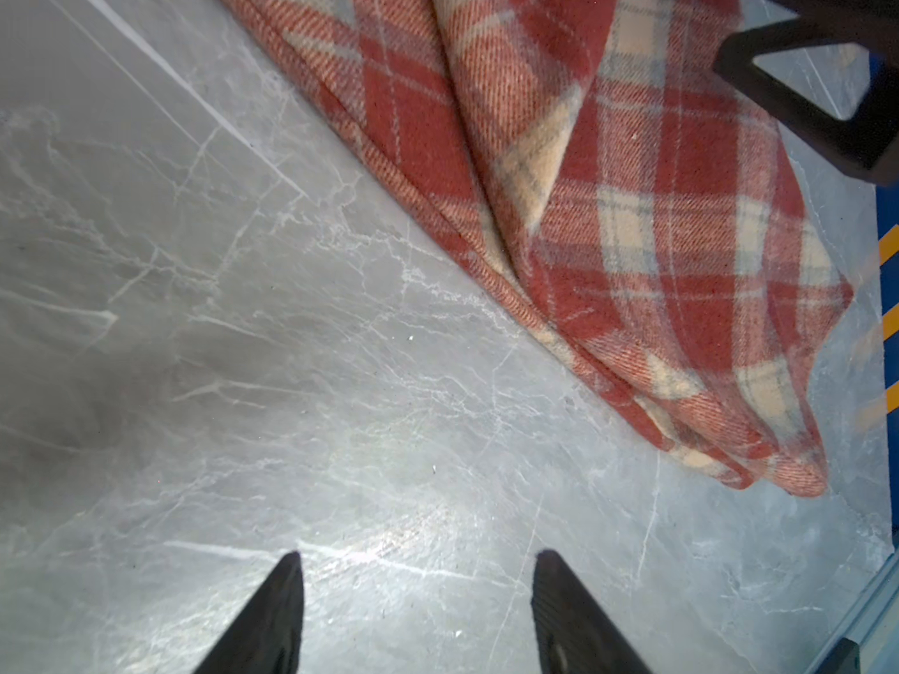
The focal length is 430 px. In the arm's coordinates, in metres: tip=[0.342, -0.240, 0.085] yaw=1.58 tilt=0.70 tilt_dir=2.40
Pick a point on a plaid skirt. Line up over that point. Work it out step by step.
Plaid skirt: at (621, 221)
Spot straight below the gripper: (319, 486)
Offset right in the image ≈ 0.149 m
Offset up in the image ≈ 0.106 m
Image right, in the arm's axes = (cos(yaw), sin(yaw)) = (cos(1.58), sin(1.58)) = (-0.009, 1.000)
Image up, in the arm's axes = (-sin(yaw), cos(yaw)) = (-1.000, -0.009)
Move = offset right × image right + offset up × image up = 0.149 × (-0.009, 1.000) + 0.106 × (-1.000, -0.009) = (-0.107, 0.148) m
Target = tip + move = (0.342, -0.240) + (-0.107, 0.148) = (0.235, -0.092) m
Length of the move = √((-0.107)² + 0.148²) = 0.183 m
Already lined up (within 0.02 m)? 0.183 ≥ 0.02, so no
